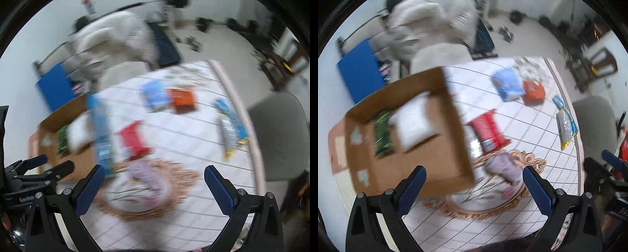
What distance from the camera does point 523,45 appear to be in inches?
47.72

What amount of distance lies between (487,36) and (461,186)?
1446 mm

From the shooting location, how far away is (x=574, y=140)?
344 millimetres

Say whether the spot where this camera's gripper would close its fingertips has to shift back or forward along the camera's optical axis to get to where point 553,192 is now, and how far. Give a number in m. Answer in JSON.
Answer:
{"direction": "back", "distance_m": 0.068}

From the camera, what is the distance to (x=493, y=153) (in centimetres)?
31.0

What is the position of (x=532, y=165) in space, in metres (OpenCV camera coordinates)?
(0.176, 0.103, 0.319)

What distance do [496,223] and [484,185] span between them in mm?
155

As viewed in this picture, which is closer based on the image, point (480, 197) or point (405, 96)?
point (405, 96)

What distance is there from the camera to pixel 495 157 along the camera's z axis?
283 millimetres

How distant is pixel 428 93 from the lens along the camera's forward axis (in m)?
0.290

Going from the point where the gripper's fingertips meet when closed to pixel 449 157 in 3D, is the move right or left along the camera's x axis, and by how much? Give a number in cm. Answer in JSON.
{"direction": "left", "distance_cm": 6.5}

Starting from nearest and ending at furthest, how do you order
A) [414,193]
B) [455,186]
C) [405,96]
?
1. [414,193]
2. [455,186]
3. [405,96]

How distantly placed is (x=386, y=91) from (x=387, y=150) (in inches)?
5.95

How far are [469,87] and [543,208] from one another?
325 mm

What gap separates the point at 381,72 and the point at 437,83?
653 mm

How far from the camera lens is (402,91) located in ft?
0.774

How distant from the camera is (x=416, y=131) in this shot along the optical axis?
0.240 metres

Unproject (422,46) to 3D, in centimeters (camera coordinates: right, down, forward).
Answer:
(-36.5, -59.3, 61.1)

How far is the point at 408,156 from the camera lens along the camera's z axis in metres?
0.285

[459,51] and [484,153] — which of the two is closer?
[484,153]

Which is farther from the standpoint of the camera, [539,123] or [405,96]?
[539,123]

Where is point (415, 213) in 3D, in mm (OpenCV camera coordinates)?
(-182, 256, 270)

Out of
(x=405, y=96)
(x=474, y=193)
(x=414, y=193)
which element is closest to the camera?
(x=414, y=193)

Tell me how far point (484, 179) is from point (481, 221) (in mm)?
147

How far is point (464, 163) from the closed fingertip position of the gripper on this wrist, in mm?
172

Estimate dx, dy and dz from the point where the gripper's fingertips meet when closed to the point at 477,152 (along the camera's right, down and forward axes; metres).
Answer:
(0.008, 0.021, 0.177)

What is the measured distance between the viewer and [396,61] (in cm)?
61.6
